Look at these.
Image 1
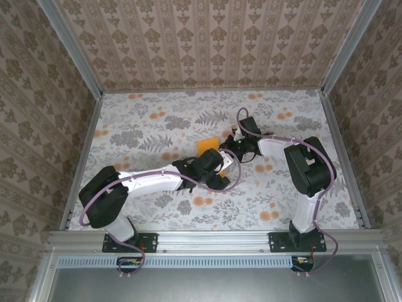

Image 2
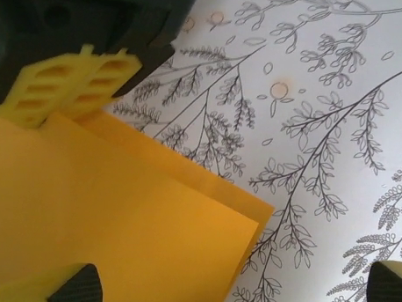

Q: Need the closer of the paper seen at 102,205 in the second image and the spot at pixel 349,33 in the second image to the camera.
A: the paper seen at 102,205 in the second image
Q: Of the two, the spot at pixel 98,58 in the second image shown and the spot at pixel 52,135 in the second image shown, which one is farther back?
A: the spot at pixel 52,135 in the second image shown
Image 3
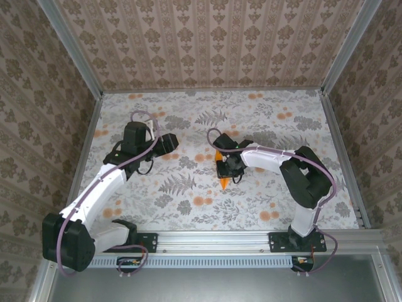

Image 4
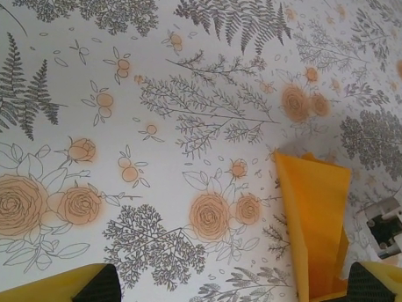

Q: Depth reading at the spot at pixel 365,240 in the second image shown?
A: roughly 15.4 centimeters
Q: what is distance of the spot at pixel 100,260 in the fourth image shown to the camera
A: roughly 24.4 centimeters
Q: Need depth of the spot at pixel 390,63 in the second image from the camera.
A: roughly 16.9 centimeters
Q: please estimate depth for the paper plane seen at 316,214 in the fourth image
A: roughly 31.8 centimeters
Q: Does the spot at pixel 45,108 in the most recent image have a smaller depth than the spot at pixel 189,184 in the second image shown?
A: nope
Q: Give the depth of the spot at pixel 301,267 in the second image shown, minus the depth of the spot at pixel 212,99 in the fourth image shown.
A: -17.1 centimeters
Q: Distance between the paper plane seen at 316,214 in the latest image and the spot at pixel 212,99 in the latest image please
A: roughly 14.7 centimeters
